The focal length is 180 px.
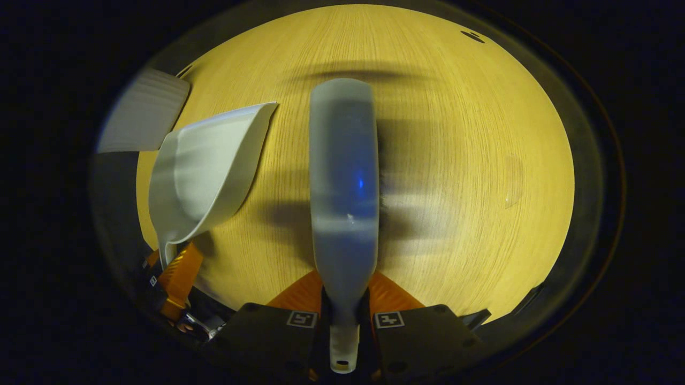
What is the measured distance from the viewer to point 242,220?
5.93 inches

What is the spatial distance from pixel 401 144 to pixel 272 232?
13.9cm

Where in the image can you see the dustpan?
(205, 166)

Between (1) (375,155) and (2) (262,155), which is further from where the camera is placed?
(2) (262,155)

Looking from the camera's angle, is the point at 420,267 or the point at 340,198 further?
the point at 420,267

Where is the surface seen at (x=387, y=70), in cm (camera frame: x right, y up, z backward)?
(3.8, 12.5, -10.7)

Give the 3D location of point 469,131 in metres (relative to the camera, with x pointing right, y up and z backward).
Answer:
(0.101, 0.060, -0.101)

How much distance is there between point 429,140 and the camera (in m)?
0.110

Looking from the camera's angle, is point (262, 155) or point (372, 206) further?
point (262, 155)

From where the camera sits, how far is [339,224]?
0.279 ft

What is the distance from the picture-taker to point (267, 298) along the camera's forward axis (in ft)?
0.534

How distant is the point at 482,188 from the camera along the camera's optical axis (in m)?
0.104

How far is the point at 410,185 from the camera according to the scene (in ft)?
0.387

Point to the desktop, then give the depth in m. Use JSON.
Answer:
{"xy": [470, 160], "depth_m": 0.104}

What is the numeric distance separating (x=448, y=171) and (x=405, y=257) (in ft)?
0.276

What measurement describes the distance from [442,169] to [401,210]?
48 mm

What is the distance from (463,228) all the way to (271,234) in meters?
0.169

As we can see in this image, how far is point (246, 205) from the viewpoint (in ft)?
0.483

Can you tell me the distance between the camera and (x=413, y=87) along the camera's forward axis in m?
0.106
